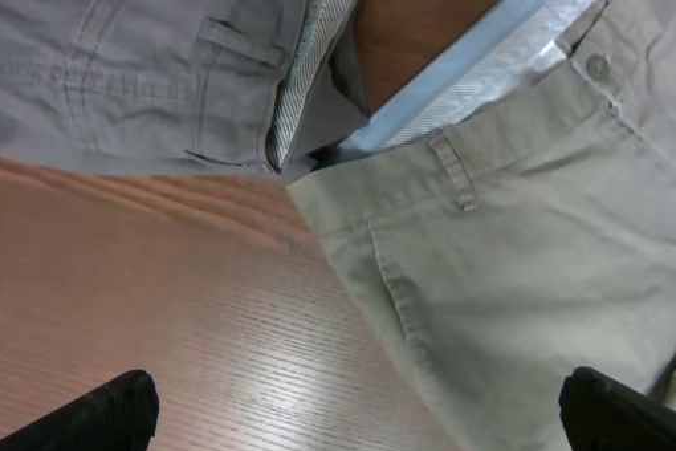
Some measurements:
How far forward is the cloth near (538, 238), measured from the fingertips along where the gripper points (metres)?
About 0.186 m.
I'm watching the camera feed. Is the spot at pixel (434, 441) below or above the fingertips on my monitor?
Below.
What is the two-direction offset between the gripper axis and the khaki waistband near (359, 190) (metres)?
0.001 m left, then 0.023 m down.
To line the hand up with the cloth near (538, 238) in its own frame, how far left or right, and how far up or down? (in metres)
0.118 m right, then 0.052 m down.
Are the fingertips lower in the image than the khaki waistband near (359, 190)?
Yes.
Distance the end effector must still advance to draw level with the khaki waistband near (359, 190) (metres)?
About 0.196 m.
